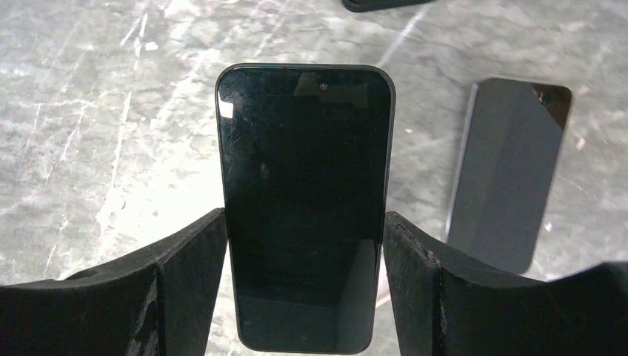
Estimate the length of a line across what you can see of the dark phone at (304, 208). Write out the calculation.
Physical size: about 6.9 cm
Endpoints: (225, 208), (384, 210)
Size in the image = sqrt((384 - 225)^2 + (210 - 208)^2) = 159 px
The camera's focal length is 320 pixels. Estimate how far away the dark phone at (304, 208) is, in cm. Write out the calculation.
Depth = focal length * physical size / size in the image = 320 * 6.9 / 159 = 13.9 cm
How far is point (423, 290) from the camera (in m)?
0.09
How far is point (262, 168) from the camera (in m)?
0.13
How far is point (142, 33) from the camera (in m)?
0.24
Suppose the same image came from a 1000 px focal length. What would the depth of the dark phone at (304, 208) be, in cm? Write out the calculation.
Depth = focal length * physical size / size in the image = 1000 * 6.9 / 159 = 43.4 cm
